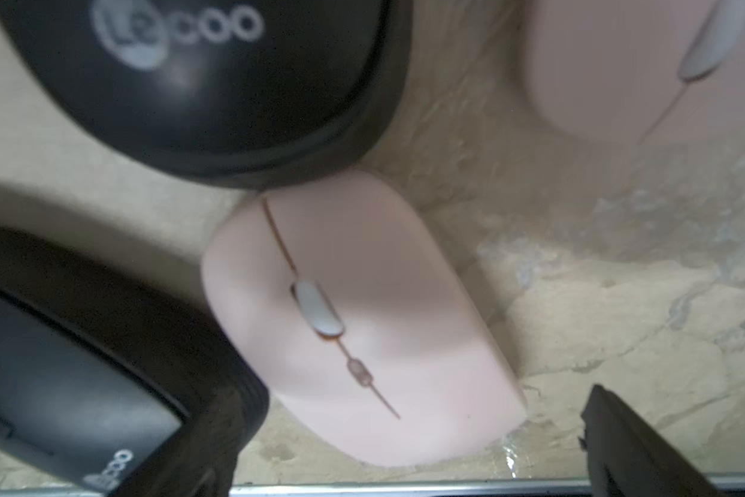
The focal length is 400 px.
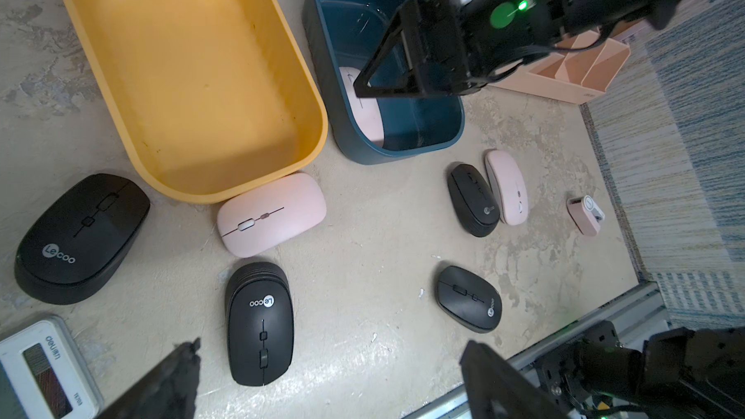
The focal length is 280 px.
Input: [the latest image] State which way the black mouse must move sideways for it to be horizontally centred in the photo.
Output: Right
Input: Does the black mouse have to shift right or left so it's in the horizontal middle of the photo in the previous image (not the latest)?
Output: Right
